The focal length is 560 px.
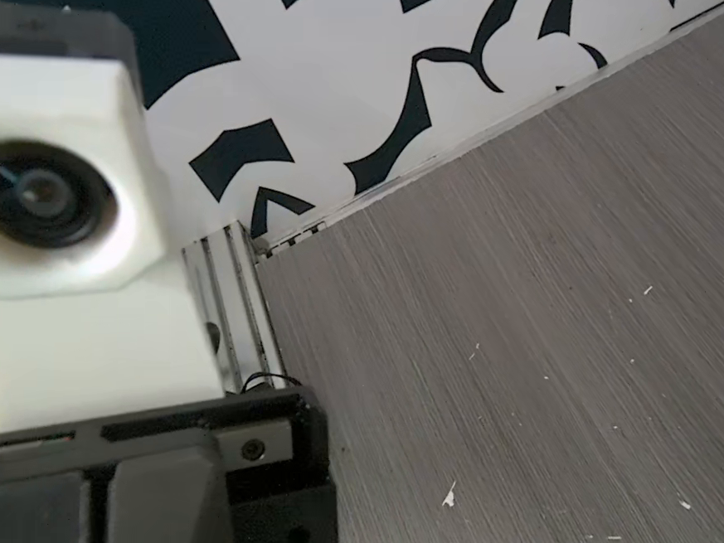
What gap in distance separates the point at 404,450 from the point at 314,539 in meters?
0.329

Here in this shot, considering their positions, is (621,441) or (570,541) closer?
(570,541)

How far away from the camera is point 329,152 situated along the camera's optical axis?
0.662 metres

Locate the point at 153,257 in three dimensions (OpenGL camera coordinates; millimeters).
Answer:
(-38, 2, -111)

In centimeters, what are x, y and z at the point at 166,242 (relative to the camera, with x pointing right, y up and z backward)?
(-3.6, 0.4, -11.1)

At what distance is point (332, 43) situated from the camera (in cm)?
58.2

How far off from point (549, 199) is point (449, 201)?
104 millimetres

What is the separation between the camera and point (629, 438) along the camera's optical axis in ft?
1.348

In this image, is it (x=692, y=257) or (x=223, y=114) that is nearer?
(x=692, y=257)

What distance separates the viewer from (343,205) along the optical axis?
71.8 centimetres

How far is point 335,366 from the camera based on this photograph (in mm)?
536

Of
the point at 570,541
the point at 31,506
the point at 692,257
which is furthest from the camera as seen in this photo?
the point at 692,257

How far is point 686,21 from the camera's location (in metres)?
0.697

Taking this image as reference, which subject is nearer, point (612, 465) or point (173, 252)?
point (173, 252)

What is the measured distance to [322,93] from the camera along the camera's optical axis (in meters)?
0.613

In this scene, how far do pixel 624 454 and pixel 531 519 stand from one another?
0.087m

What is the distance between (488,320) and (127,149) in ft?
1.456

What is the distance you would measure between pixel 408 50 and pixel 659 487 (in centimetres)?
46.6

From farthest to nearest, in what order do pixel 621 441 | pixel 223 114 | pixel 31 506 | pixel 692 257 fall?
1. pixel 223 114
2. pixel 692 257
3. pixel 621 441
4. pixel 31 506

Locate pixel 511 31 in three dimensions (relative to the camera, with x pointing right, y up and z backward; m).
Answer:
(0.169, 0.246, -0.634)

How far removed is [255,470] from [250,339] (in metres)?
0.444

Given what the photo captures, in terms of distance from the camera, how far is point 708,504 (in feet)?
1.207

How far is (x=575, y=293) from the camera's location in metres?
0.495
